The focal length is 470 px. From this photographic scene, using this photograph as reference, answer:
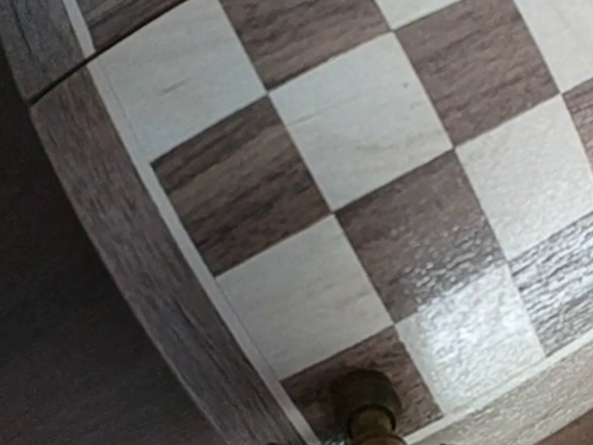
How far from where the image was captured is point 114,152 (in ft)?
0.339

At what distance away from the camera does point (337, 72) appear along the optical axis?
0.324 ft

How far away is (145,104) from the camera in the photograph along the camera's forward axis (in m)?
0.102

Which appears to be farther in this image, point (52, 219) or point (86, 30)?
point (52, 219)

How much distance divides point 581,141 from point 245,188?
0.263ft

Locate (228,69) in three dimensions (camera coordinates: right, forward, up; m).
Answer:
(-0.015, 0.100, 0.033)

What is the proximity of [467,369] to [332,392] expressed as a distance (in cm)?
3.4

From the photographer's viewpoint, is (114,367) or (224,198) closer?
(224,198)

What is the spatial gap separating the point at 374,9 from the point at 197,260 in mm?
69

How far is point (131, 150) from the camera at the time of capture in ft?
0.338

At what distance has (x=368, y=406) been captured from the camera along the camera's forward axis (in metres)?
0.100

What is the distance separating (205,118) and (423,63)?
4.9cm

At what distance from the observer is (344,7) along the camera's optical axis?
0.317ft

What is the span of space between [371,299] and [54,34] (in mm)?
100

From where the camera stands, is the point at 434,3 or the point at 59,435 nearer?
the point at 434,3

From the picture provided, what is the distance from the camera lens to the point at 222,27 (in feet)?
0.323

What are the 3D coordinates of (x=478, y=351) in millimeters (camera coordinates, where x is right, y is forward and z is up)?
(44, 106, -32)

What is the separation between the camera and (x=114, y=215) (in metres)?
0.105

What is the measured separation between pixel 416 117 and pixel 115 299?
0.100m

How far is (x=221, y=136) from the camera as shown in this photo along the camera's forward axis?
0.102 meters

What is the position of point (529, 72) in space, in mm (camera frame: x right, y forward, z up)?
(53, 96, 35)
